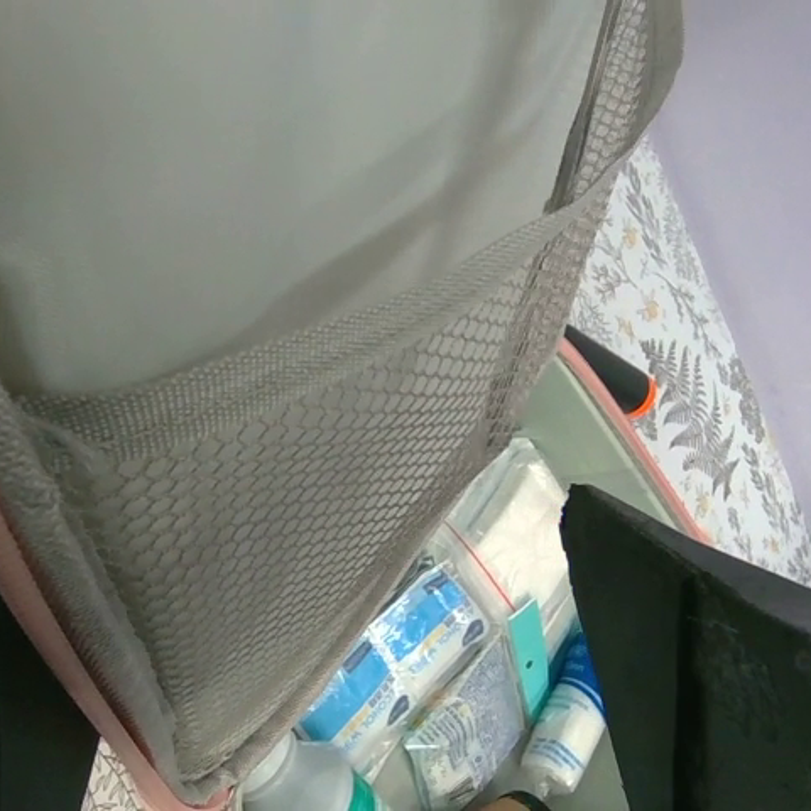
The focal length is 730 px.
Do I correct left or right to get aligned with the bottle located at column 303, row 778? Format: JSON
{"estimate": "left"}
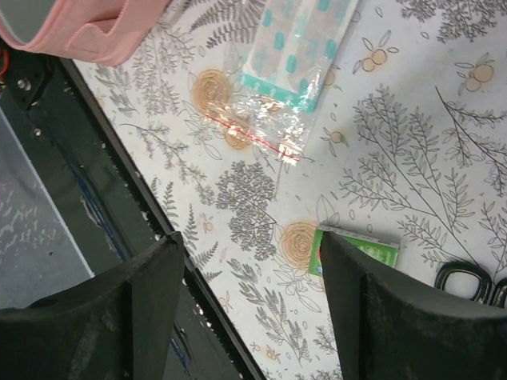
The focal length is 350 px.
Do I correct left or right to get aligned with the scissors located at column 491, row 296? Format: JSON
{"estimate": "right"}
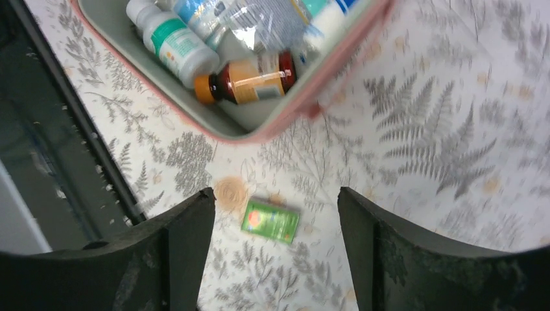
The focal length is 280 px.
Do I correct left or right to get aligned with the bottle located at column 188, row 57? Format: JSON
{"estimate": "left"}
